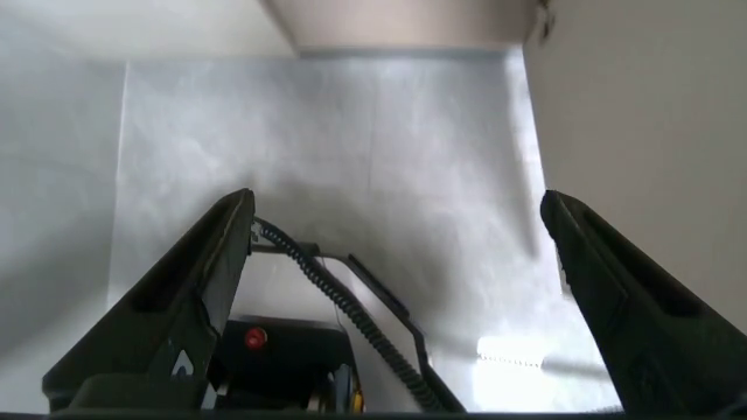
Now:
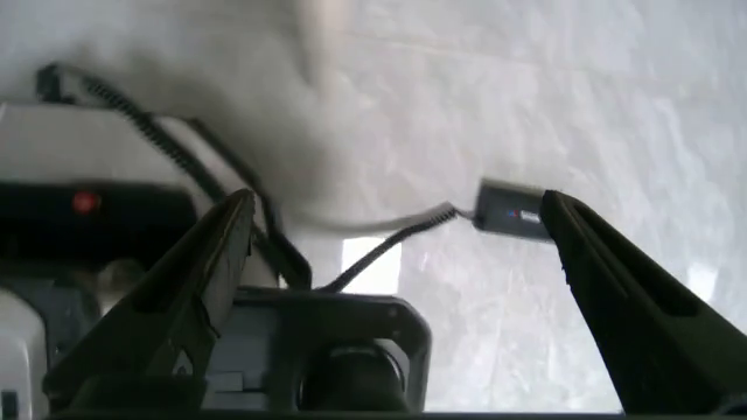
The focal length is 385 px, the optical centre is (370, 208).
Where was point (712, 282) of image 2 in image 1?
out of view
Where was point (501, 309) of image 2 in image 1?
out of view
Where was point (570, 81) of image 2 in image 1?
out of view
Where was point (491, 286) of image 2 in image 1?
out of view
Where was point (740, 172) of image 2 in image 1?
out of view
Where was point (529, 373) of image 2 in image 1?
out of view
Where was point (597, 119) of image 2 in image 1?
out of view
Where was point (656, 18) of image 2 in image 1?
out of view
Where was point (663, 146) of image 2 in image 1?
out of view
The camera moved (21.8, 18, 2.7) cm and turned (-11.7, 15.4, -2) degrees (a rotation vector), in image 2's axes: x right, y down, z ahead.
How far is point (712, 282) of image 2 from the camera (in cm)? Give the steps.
Same point in image 1: out of view, so can't triangulate
Depth ≈ 88.8 cm
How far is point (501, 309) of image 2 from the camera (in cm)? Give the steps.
Same point in image 1: out of view, so can't triangulate
Depth ≈ 84.2 cm
